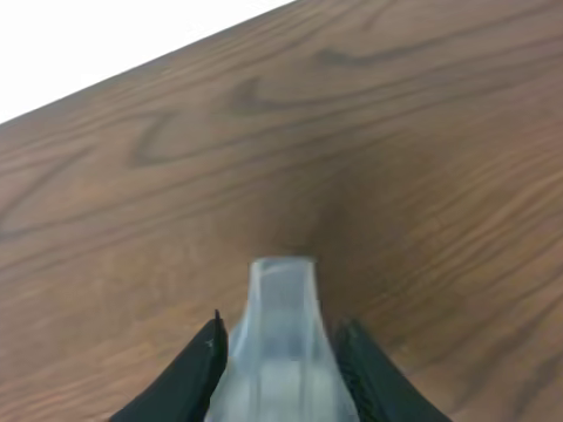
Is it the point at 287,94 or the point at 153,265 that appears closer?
the point at 153,265

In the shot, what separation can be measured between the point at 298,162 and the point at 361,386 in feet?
0.71

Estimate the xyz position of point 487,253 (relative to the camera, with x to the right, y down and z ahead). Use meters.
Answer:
(0.124, 0.026, 0.229)

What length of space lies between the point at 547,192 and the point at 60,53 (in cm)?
36.1

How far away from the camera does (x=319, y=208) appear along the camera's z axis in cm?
25.8

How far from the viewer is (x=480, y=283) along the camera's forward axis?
0.22 m

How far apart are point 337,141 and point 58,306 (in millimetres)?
229

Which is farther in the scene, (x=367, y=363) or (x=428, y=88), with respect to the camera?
(x=428, y=88)

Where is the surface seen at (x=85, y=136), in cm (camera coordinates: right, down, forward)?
(-16.4, -6.2, 31.5)

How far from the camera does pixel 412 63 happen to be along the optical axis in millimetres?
287

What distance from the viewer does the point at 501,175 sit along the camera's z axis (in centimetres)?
24.4

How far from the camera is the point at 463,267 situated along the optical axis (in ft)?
0.75

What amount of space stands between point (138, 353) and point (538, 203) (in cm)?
26.9

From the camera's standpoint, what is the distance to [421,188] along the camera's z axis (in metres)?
0.25

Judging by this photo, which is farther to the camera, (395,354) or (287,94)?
(287,94)

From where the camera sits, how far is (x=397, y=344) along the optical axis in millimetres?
220

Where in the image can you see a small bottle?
[283,314]

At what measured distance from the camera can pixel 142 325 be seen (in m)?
0.25
